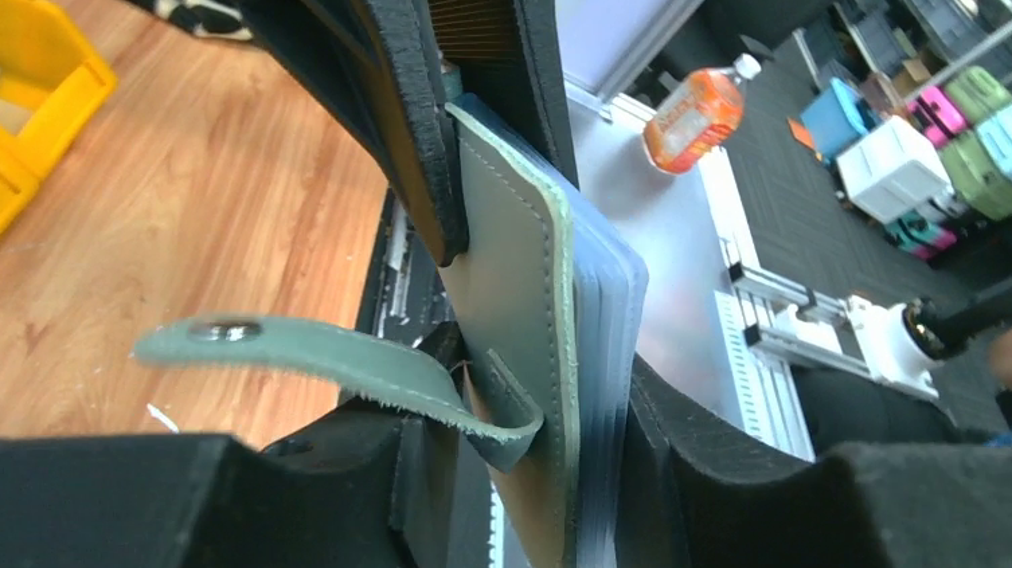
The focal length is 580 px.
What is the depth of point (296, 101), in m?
0.60
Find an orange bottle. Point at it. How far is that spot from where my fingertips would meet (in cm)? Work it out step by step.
Where the fingertips would meet: pixel (539, 341), depth ≈ 14.9 cm
Orange bottle: pixel (696, 121), depth ≈ 85.4 cm
Ahead = object depth − fingertip depth = 85.4 − 14.9 = 70.5 cm
Right of the fingertips ≈ 22.8 cm
Down from the fingertips ≈ -23.6 cm
Straight-line distance = √(ahead² + right² + down²) = √(70.5² + 22.8² + (-23.6)²) = 77.8 cm
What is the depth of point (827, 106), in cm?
409.1
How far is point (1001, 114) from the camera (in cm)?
354.4
